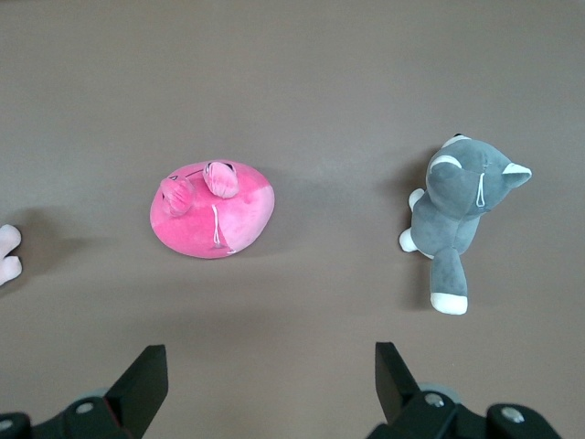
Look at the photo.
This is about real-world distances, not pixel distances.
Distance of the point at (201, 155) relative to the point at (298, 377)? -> approx. 0.430 m
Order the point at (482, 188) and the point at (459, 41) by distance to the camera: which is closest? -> the point at (482, 188)
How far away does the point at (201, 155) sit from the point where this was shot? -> approx. 0.620 m
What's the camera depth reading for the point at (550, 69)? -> approx. 0.618 m
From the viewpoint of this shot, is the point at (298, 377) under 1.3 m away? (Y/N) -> Y
